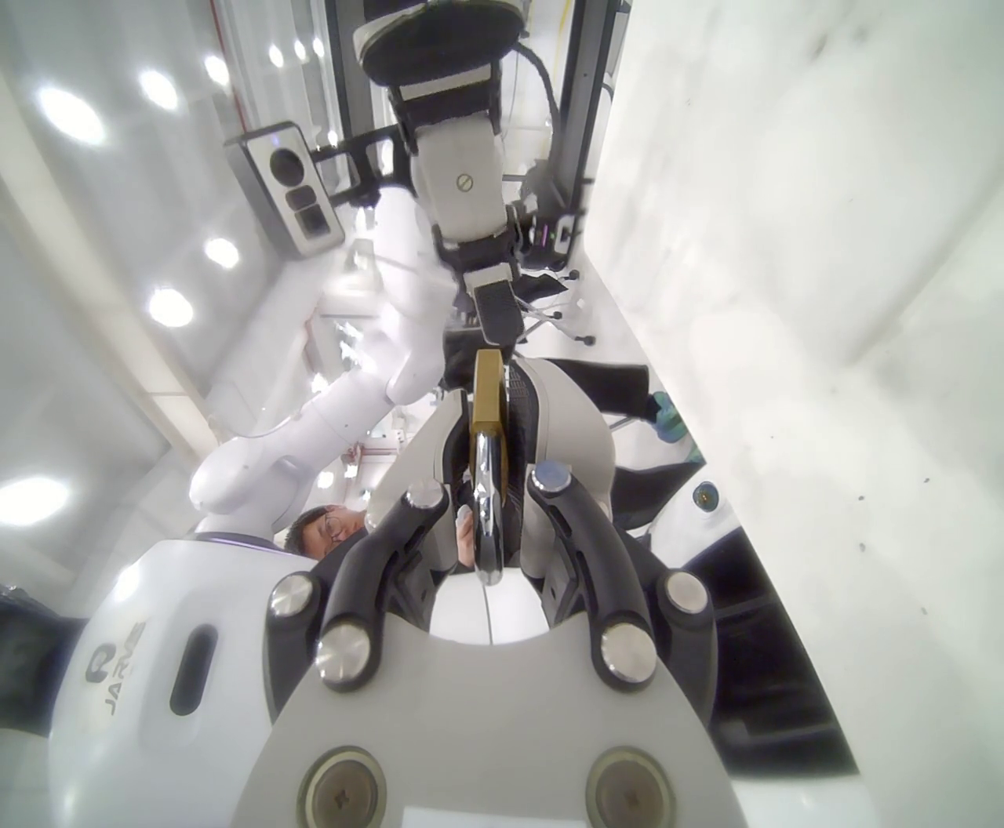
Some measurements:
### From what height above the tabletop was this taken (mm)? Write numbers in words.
One hundred seventy-two millimetres

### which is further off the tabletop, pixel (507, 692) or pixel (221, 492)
Pixel (221, 492)

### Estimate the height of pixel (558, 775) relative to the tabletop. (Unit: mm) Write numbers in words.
One hundred sixty-one millimetres

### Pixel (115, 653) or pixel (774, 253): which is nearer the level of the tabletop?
Pixel (774, 253)

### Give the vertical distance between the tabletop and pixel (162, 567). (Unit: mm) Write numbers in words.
Four hundred seventy-seven millimetres

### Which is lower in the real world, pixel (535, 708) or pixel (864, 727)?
Pixel (864, 727)

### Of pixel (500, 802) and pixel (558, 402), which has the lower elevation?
Pixel (558, 402)

